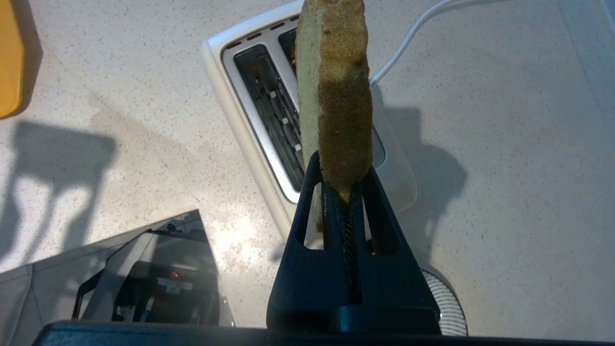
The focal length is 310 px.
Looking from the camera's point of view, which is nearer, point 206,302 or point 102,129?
point 102,129

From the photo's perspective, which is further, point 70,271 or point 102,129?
point 70,271

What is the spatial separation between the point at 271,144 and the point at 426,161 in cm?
26.5

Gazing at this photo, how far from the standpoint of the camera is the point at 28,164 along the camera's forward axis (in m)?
0.402

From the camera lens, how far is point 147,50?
42.1 cm

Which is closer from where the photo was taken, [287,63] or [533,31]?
[287,63]

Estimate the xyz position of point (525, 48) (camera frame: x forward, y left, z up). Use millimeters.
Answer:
(455, -319, 184)

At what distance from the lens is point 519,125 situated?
17.67 inches

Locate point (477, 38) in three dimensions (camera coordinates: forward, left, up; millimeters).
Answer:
(454, -248, 198)

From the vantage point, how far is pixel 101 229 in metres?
0.402

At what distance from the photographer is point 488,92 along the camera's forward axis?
450mm

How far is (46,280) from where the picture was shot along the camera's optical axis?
3.895ft

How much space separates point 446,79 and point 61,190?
0.546 meters

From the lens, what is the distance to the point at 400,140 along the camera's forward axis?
17.21 inches

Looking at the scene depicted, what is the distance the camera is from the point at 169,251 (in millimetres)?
987

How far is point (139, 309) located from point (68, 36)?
2.867ft

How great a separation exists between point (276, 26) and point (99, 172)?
12.27 inches

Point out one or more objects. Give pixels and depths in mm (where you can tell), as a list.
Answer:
- toaster [268,111]: 263 mm
- bread [337,91]
